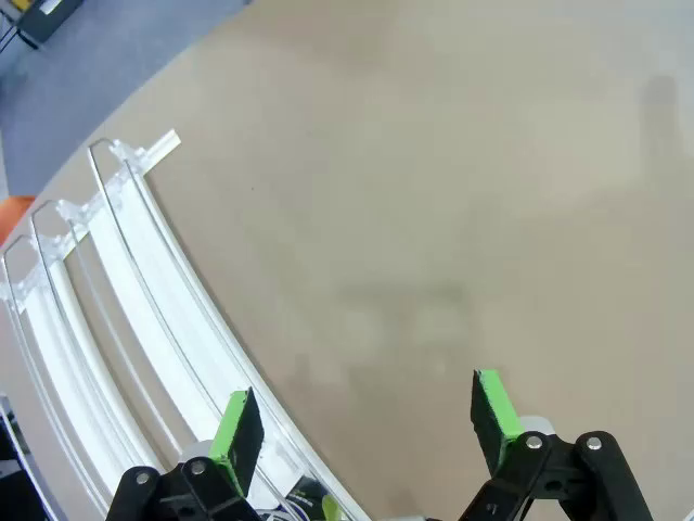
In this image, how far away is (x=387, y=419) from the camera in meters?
0.23

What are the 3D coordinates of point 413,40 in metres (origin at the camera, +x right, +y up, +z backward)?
(0.051, 0.173, -0.266)

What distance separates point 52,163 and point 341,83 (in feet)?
4.71

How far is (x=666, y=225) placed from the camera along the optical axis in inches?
8.60

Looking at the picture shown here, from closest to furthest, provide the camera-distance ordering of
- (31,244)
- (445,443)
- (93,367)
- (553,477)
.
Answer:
1. (553,477)
2. (445,443)
3. (93,367)
4. (31,244)

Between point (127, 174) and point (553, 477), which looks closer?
point (553, 477)

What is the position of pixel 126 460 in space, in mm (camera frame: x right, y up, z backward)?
(-172, -151, -246)

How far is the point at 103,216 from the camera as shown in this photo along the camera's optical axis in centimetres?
28.0

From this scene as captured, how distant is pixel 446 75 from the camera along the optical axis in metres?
0.26

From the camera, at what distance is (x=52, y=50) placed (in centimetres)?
128.0

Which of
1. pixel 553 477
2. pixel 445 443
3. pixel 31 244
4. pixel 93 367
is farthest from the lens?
pixel 31 244

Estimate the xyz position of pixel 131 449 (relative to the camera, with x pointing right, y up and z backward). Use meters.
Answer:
(-0.164, -0.139, -0.246)

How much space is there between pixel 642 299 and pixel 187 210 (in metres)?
0.33

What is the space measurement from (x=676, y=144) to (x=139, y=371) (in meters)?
0.45

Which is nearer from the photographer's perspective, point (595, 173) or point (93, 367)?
point (595, 173)

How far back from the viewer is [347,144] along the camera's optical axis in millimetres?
261

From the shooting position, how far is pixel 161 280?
0.26 metres

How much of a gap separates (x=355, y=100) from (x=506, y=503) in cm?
26.1

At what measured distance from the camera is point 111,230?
27.7 cm

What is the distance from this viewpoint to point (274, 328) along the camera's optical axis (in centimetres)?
25.1

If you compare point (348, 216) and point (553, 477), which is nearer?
point (553, 477)

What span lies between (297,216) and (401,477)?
0.603ft

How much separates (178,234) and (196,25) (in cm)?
125.1
